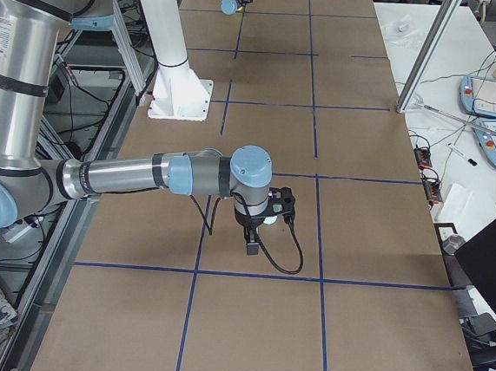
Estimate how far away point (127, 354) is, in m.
0.890
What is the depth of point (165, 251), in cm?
106.1
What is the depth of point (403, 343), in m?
0.905
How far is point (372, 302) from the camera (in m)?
0.968
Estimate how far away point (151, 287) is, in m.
0.995
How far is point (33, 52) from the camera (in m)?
0.549
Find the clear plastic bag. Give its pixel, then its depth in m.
(400, 32), 1.960 m
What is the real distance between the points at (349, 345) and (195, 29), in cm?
175.1
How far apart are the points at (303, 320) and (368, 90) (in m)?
1.100
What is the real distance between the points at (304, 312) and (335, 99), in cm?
97.8
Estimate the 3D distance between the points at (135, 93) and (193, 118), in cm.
31.6
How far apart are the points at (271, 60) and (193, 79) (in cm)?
49.6
